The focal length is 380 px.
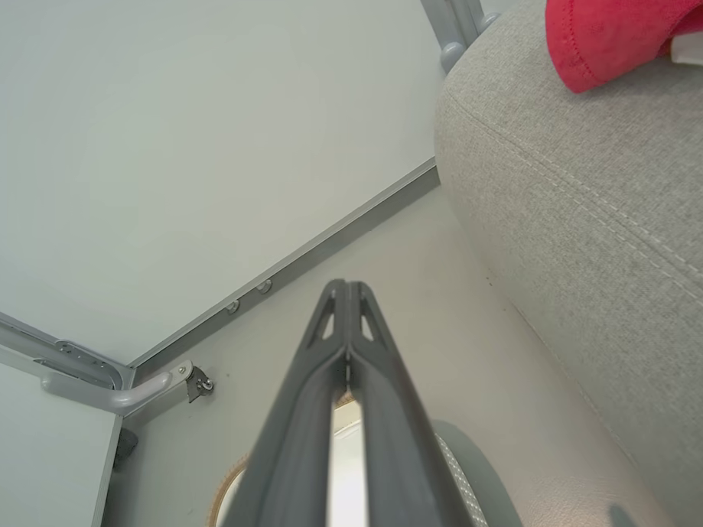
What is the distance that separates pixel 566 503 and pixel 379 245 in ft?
1.78

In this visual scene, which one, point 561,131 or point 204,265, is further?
point 204,265

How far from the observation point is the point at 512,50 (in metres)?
0.30

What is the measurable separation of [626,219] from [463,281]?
0.46m

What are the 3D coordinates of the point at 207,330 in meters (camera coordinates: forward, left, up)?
(0.994, 0.389, -0.181)

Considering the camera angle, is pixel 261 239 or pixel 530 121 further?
pixel 261 239

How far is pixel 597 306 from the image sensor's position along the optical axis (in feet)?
0.69

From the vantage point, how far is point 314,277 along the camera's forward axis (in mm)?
874

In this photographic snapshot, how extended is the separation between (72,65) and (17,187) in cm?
24.6

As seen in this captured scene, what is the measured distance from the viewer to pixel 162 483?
2.460 feet

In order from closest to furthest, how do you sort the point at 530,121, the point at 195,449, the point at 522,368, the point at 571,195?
the point at 571,195 → the point at 530,121 → the point at 522,368 → the point at 195,449

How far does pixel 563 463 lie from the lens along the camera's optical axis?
1.386ft

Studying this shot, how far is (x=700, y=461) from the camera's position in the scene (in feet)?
0.54

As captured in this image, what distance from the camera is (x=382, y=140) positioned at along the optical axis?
0.70 meters

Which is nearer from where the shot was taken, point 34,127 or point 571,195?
point 571,195

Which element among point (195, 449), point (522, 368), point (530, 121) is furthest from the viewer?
point (195, 449)

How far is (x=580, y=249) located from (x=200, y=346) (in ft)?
3.11

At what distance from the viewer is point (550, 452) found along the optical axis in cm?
43.5

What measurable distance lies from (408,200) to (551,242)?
619 mm

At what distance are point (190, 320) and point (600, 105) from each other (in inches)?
34.73

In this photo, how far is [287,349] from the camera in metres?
0.78

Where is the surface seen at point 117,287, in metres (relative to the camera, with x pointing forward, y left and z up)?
(0.784, 0.505, -0.051)

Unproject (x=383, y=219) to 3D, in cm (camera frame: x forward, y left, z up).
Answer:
(85.3, -7.2, 9.8)
